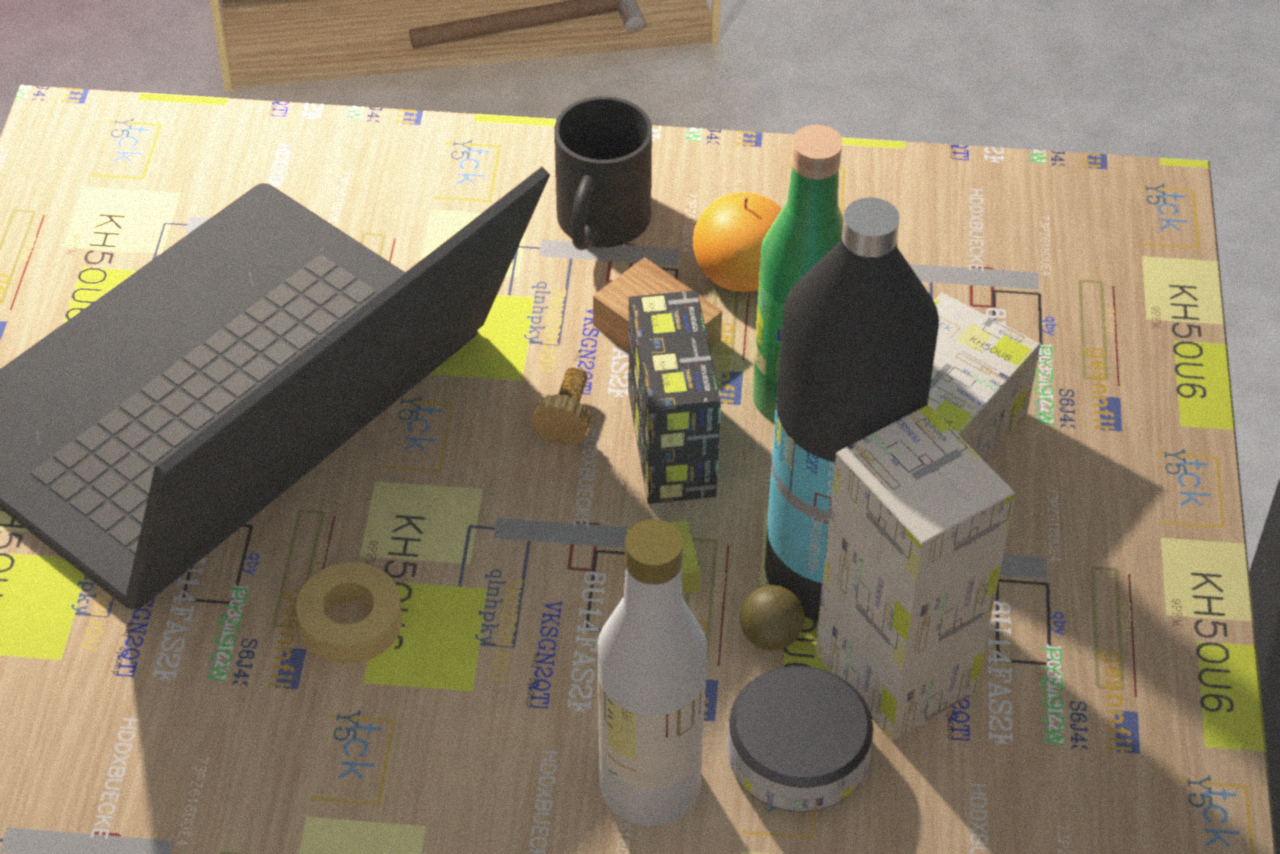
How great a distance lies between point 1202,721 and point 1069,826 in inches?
4.55

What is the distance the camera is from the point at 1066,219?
1.742 meters

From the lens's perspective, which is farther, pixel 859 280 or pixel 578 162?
pixel 578 162

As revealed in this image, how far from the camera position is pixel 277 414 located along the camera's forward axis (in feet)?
4.655

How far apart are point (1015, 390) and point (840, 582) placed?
0.763 feet

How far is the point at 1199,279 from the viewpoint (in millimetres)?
1703

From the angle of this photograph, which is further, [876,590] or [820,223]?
[820,223]

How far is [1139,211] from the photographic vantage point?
5.733 ft

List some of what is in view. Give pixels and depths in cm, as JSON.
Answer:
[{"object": "mug", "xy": [603, 186], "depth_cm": 167.5}, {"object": "can", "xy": [799, 738], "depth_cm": 140.9}]

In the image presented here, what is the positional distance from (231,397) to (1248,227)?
1793mm

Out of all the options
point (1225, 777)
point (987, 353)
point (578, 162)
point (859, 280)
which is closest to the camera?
point (859, 280)

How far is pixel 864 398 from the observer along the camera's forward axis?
52.96 inches

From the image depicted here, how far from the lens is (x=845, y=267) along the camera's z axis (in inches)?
51.69

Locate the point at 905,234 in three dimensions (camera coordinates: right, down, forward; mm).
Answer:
(190, -138, 1731)

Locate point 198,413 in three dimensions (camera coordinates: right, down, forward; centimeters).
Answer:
(-29.3, -0.9, 160.0)

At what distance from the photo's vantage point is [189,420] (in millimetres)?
1596

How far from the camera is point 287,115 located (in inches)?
71.25

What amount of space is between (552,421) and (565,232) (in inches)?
7.80
